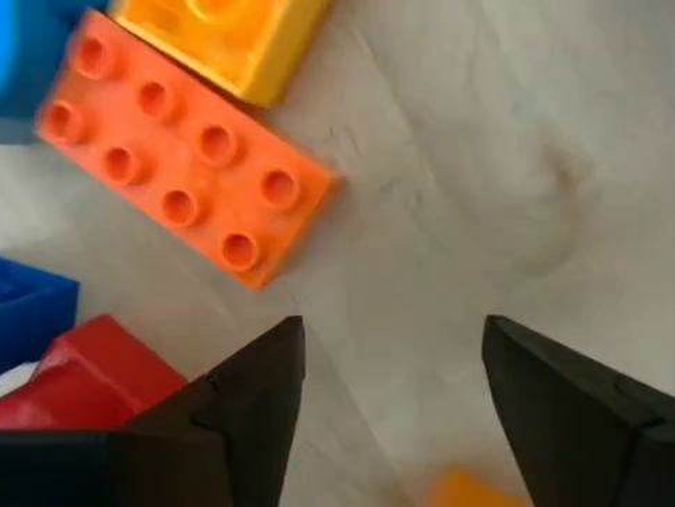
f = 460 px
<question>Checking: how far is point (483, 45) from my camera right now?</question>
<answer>~10.3 centimeters.</answer>
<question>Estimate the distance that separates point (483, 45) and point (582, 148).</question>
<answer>~3.3 centimeters.</answer>
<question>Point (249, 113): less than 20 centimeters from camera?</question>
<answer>Yes.</answer>
